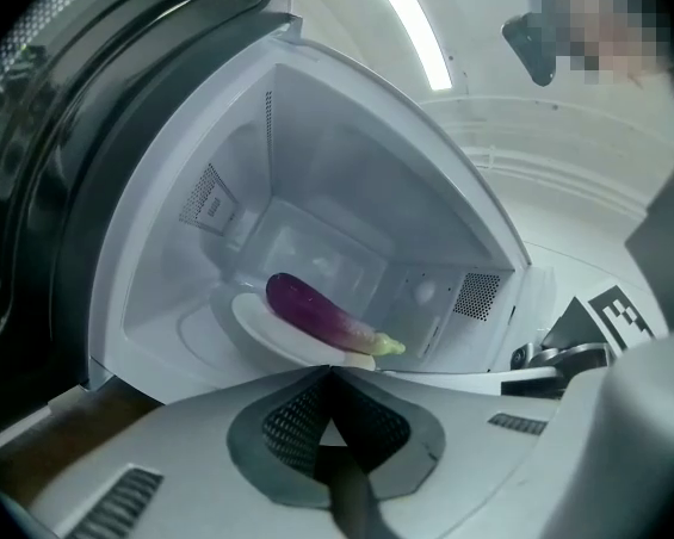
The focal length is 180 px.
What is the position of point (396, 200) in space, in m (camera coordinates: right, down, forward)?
(0.060, -0.069, 0.170)

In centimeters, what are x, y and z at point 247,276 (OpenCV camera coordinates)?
(-16.4, 1.2, 31.0)

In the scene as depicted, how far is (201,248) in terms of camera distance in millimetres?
177

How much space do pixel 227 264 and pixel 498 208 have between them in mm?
348

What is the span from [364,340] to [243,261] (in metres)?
0.252

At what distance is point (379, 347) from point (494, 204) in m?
0.173

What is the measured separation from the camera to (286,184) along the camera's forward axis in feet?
0.792

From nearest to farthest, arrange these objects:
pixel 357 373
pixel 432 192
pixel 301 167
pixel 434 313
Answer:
pixel 357 373 < pixel 432 192 < pixel 301 167 < pixel 434 313

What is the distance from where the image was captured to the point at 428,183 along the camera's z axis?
0.119 metres

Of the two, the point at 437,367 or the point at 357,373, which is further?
the point at 437,367

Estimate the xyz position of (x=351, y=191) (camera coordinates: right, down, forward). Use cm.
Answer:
(1.7, -9.1, 19.9)

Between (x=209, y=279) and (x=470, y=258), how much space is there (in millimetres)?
315

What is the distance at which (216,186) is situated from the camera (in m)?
0.150

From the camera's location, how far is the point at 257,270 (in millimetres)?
320

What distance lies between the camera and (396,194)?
0.523 feet

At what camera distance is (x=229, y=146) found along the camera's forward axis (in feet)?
0.352

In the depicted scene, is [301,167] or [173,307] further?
[301,167]

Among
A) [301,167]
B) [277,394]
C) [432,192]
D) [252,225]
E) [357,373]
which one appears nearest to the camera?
[277,394]

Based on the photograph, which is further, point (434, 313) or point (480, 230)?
point (434, 313)

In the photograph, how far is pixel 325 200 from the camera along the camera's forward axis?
26.5cm

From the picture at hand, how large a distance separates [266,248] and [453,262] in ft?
1.009

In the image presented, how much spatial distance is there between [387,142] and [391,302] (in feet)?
0.840

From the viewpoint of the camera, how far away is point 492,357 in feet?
0.498
